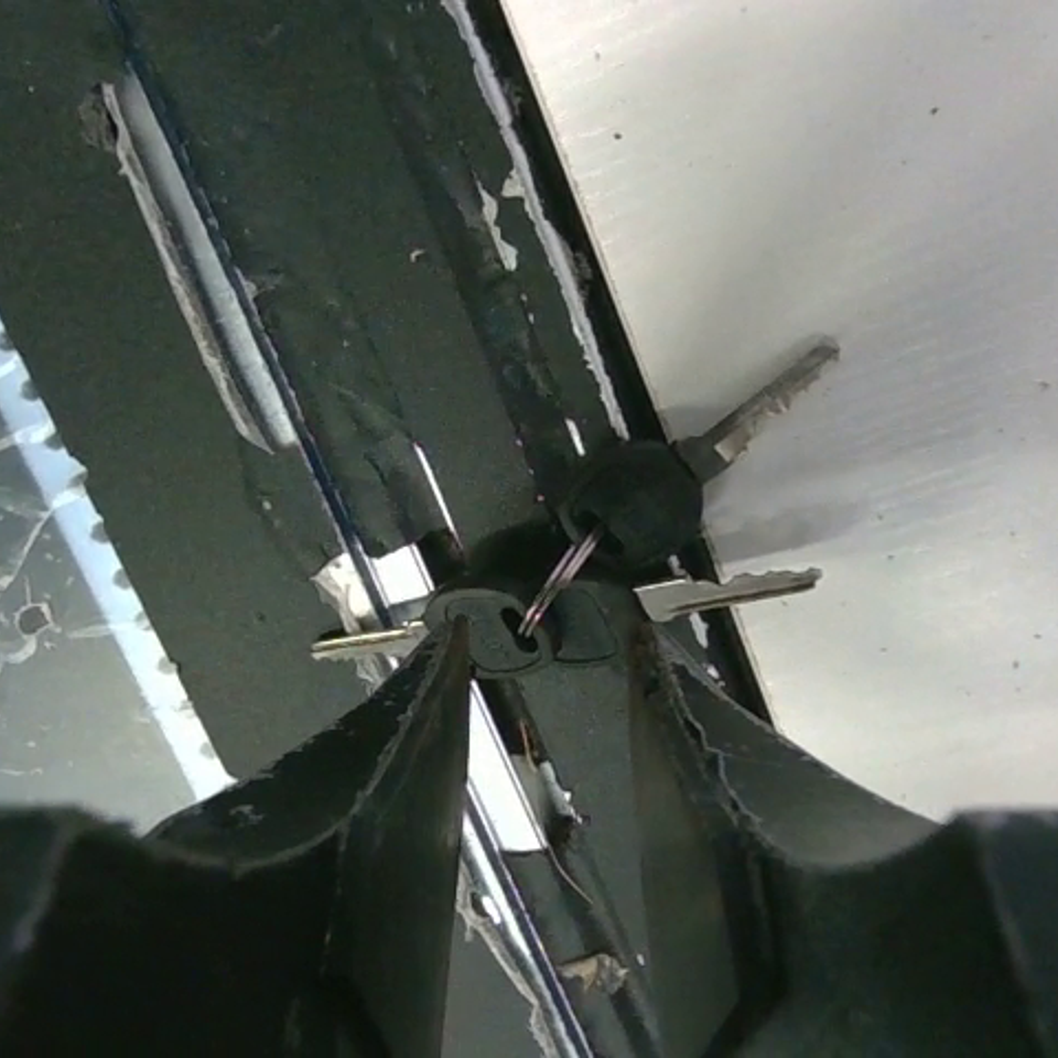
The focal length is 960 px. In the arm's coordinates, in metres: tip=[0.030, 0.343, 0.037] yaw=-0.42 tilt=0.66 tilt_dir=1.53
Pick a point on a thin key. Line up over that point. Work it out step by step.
Thin key: at (682, 596)
Going straight down, the gripper lands at: (580, 596)
Error right in the picture ≈ 0.018 m
Error up in the picture ≈ 0.001 m
Picture right, in the arm's axes = (cos(yaw), sin(yaw)) = (cos(-0.42), sin(-0.42)) = (0.913, -0.408)
Picture up, in the arm's axes = (-sin(yaw), cos(yaw)) = (0.408, 0.913)
Move = error right · picture right + error up · picture up = 0.018 · (0.913, -0.408) + 0.001 · (0.408, 0.913) = (0.017, -0.006) m
Goal = tip + move = (0.030, 0.343) + (0.017, -0.006) = (0.047, 0.337) m
Distance to move = √(0.017² + (-0.006)²) = 0.018 m
Lined up before moving (within 0.02 m)? 0.018 < 0.02, so yes
